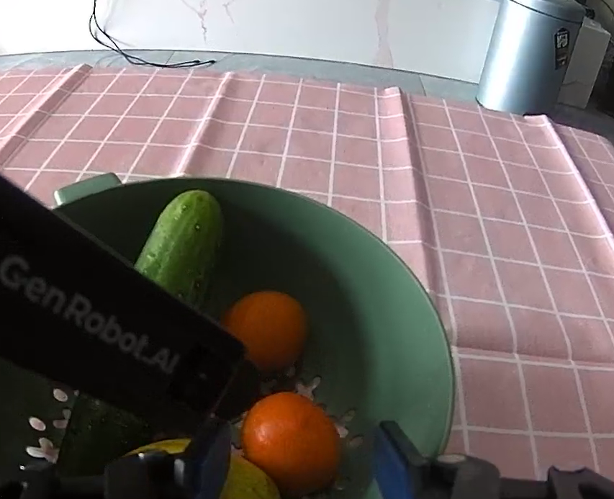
1. does the point at (577, 330) sit further than 20 centimeters away from the lens
yep
2. depth from camera for the point at (546, 368)
Report lengths in cm.
28.5
3. Find the distance between the point at (71, 212) and the camera. Report lengths in cm.
23.2
4. How far away does the point at (287, 198) sit from the point where this was shot, in cm?
24.8
5. Is the point at (512, 415) less than 53 centimeters out from the lens?
yep
6. Let me know the depth of the point at (242, 137). Report lengths in cm.
44.4
7. Quick check: how far is the point at (287, 198) from the point at (319, 376), in cm?
8.6
8. How far off is the point at (319, 376) from whoever took this picture, in cm?
25.6
